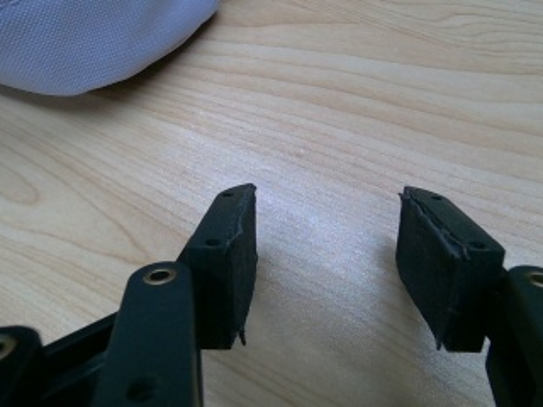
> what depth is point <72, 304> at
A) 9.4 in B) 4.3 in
B
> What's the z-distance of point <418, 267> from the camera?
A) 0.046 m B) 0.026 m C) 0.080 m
C
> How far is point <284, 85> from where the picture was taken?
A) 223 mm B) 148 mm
B
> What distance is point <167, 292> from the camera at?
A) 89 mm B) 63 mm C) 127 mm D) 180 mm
B
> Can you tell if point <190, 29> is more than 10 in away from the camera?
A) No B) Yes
A
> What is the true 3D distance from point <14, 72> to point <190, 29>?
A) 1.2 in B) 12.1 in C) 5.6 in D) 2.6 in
D
